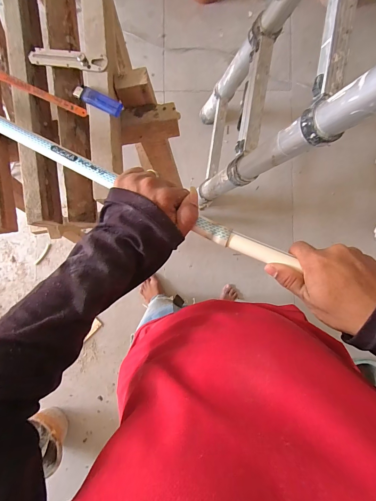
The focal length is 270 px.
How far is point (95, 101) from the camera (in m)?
0.440
